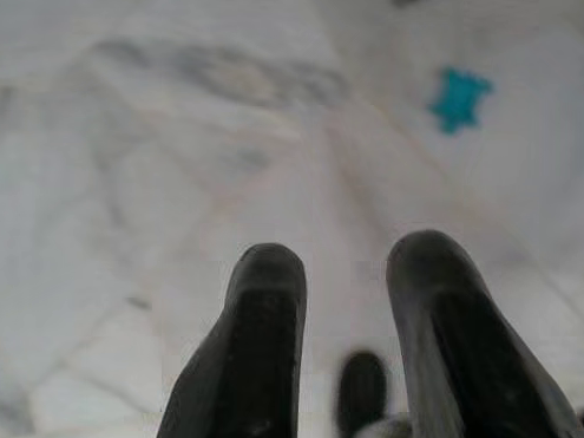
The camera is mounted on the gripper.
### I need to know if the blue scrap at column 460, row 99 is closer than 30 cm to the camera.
no

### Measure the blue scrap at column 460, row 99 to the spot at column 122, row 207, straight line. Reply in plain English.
A straight line from the blue scrap at column 460, row 99 to the spot at column 122, row 207 would be 50.6 cm long.

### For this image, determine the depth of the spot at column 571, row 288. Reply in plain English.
Along the camera's viewing axis, the spot at column 571, row 288 is 62.1 cm out.

